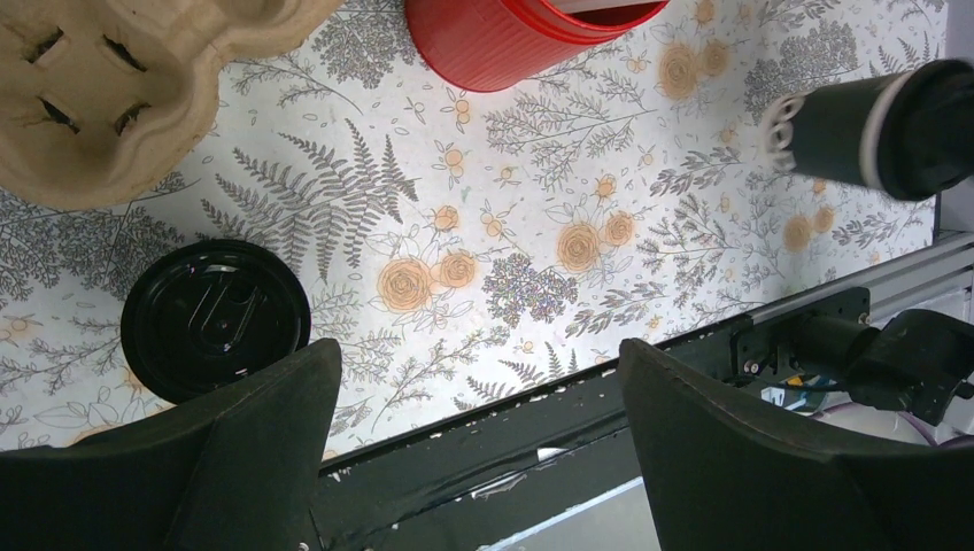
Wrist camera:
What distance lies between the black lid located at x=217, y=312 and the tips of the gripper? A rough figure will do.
19 centimeters
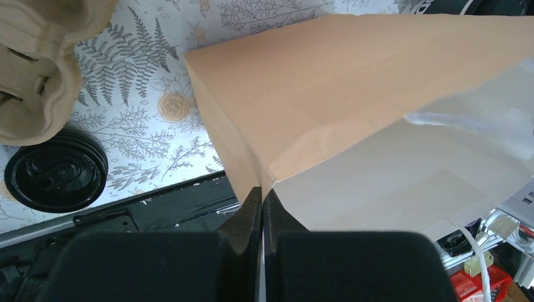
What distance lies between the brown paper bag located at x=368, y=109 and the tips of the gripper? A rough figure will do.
7 centimeters
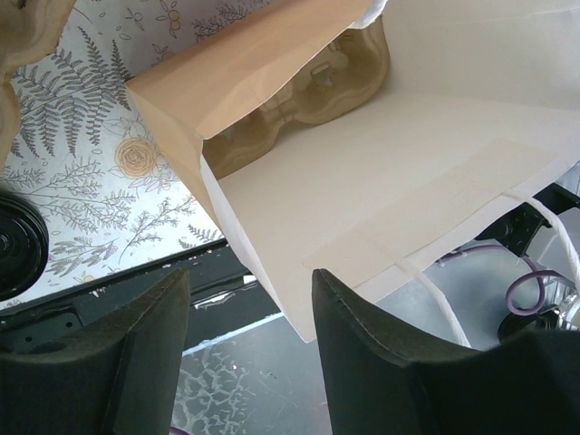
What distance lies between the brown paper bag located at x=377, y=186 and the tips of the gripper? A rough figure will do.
14 centimeters
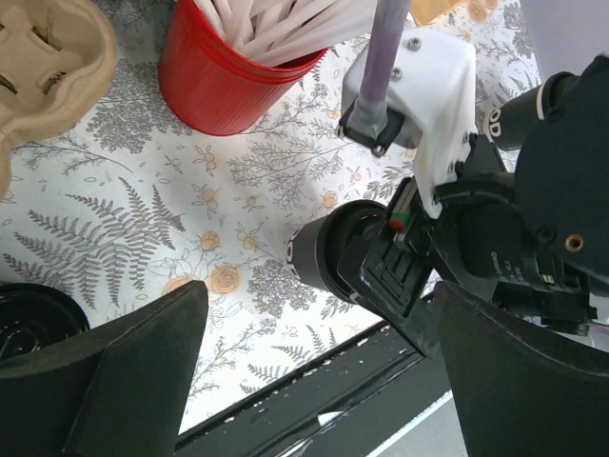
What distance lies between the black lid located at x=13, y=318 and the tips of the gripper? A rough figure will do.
25 centimeters
